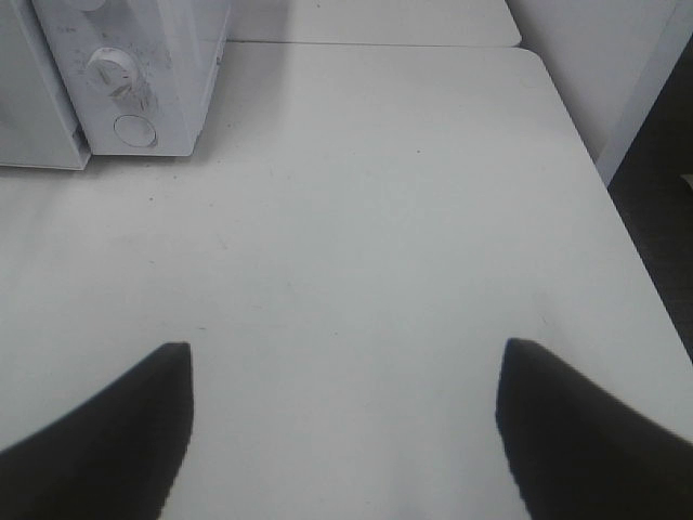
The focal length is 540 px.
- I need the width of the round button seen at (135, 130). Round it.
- approximately 3 centimetres
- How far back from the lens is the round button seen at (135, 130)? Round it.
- approximately 49 centimetres
